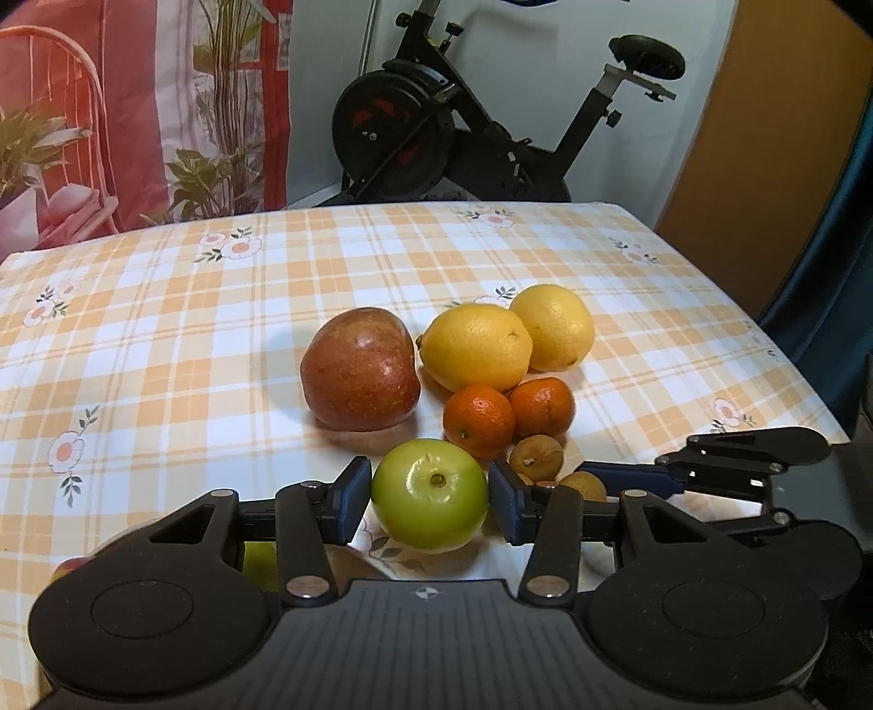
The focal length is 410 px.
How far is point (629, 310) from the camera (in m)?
0.34
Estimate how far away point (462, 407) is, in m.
0.20
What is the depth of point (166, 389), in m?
0.22
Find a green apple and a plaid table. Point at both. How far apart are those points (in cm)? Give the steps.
Green apple: pixel (431, 495), depth ≈ 14.2 cm
Plaid table: pixel (164, 339), depth ≈ 24.5 cm
Gap in the image plane ≈ 19.9 cm
Depth gap = 24.5 − 14.2 = 10.3 cm
Straight-line distance = √(gap in the image plane² + depth gap²) = √(19.9² + 10.3²) = 22.4 cm
